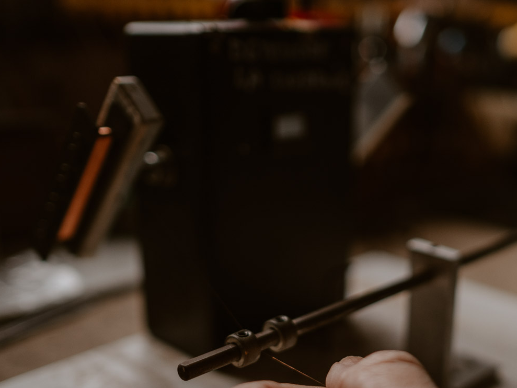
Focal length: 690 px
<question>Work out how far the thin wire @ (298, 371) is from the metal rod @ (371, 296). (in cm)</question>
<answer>8.8 centimeters</answer>
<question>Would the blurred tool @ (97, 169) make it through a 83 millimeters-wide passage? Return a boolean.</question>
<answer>True</answer>
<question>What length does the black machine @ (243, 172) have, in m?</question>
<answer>0.212 meters</answer>
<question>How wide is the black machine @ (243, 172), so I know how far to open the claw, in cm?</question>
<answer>13.7 centimeters</answer>
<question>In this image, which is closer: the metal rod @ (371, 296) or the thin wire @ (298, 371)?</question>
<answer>The thin wire</answer>
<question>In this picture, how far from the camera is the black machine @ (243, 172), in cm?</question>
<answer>44.6 centimeters</answer>
